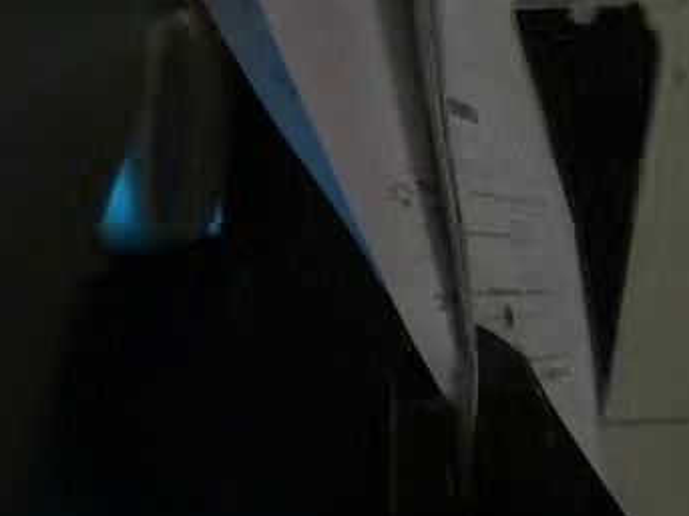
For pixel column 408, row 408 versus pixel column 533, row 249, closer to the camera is pixel column 408, row 408.
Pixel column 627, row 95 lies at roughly 54.0 cm from the camera.
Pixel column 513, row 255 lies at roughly 13.8 cm from the camera.
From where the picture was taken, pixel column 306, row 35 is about 10.1 cm away.
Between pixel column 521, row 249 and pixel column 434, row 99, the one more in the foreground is pixel column 434, row 99.
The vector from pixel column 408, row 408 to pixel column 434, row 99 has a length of 3.9 cm.
